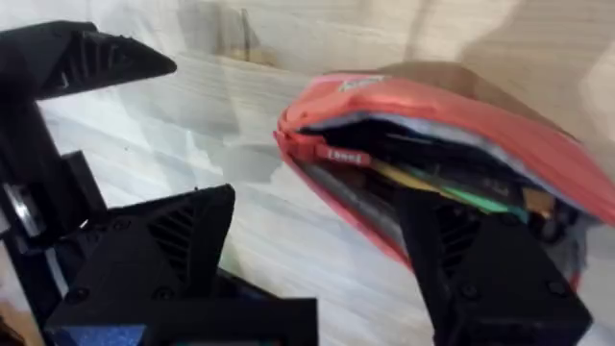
### Report the point-to-point distance between the spot at (120, 177) and the bag at (461, 110). (in millimeters) Tell me briefly.
approx 490 millimeters

### How far into the scene is the bag at (461, 110), counting from the camera, in millimeters? Answer in a sentence.
That's 180 millimeters.

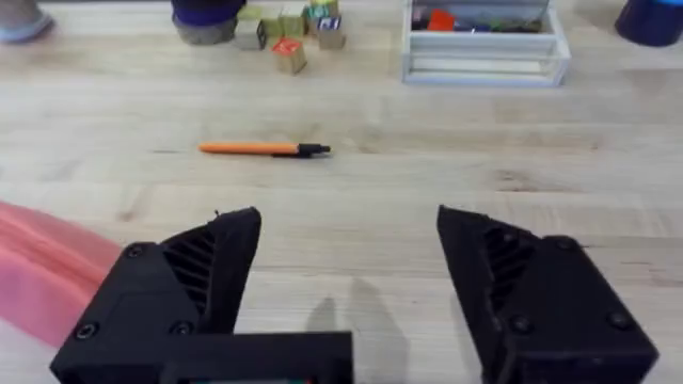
### Report the point-to-point distance between the spot at (440, 189) and the orange pen at (263, 149). (in millimeters) Tell me briefly.
approx 188 millimeters

### How far into the scene is the orange pen at (263, 149), counting from the camera, in millimeters? Answer in a sentence.
That's 415 millimeters.

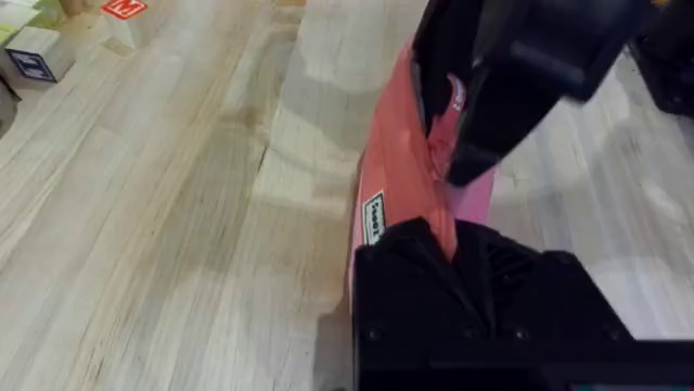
### Report the point-to-point distance between the spot at (283, 305) and the small white label at (373, 215). (in millimeters) Tell me briefly.
approx 84 millimeters

### How far into the scene is the small white label at (373, 215), counting from the camera, in millimeters? Answer in a sentence.
That's 233 millimeters.

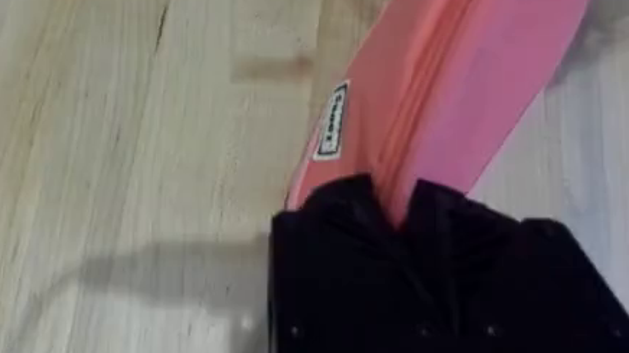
### Report the point-to-point distance between the spot at (595, 157) and the spot at (577, 75). (in millimeters) Tell me briefly.
approx 48 millimeters

### How far into the scene is the spot at (276, 130), counting from the camera, in millimeters? Answer in a sentence.
That's 285 millimeters.

